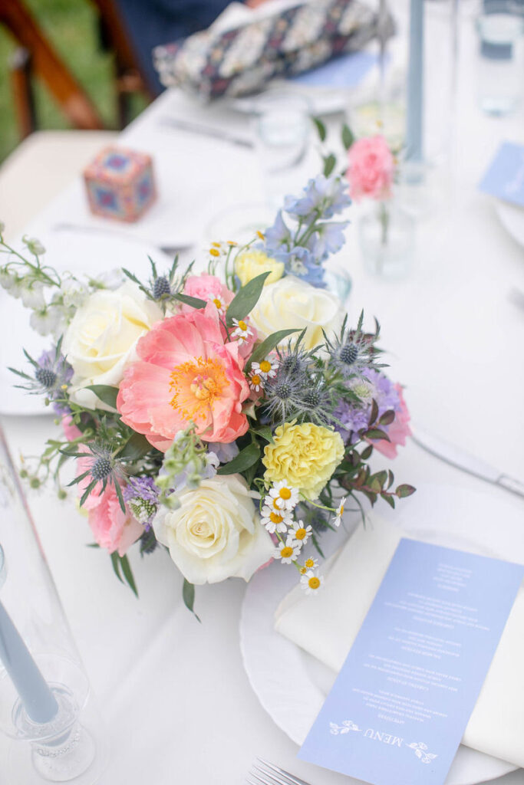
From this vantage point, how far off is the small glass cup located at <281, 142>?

1286 millimeters.

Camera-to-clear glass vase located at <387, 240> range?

1177 millimeters.

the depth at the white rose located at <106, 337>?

867 millimeters.

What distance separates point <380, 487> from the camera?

902 millimeters.

